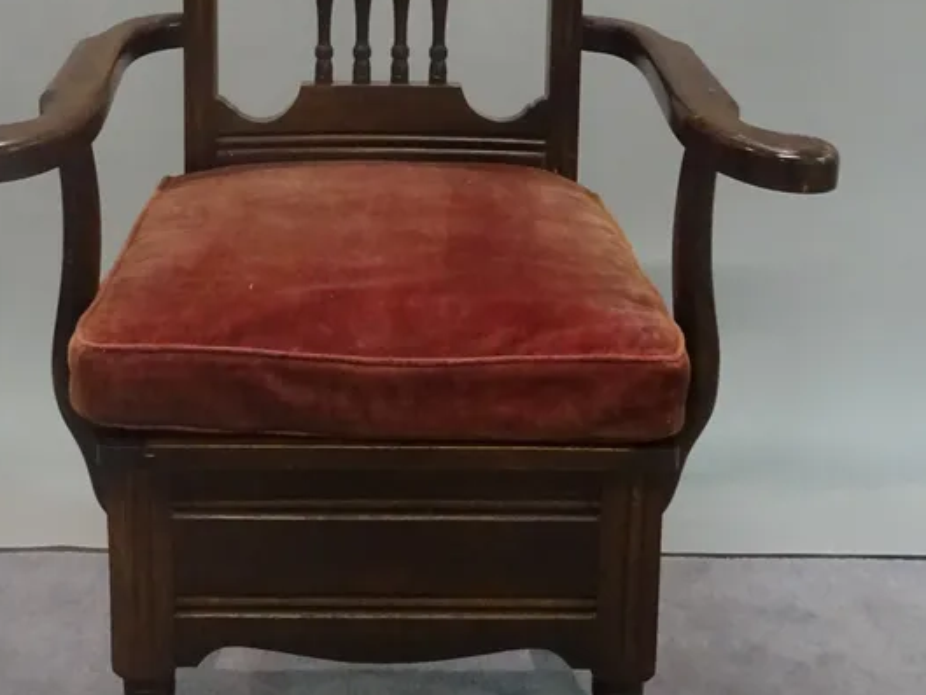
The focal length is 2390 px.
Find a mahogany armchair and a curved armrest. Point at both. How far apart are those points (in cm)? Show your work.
Mahogany armchair: at (384, 321), depth ≈ 186.0 cm
Curved armrest: at (715, 112), depth ≈ 193.4 cm
Difference in the image plane ≈ 31.6 cm
Depth difference = 193.4 - 186.0 = 7.4 cm
Straight-line distance = sqrt(difference in the image plane^2 + depth difference^2) = sqrt(31.6^2 + 7.4^2) = 32.5 cm
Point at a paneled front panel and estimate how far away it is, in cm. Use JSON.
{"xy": [385, 559], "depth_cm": 191.6}
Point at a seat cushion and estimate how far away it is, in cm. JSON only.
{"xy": [380, 308], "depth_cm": 187.3}
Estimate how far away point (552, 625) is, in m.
1.936
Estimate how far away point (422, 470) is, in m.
1.884
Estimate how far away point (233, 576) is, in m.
1.920
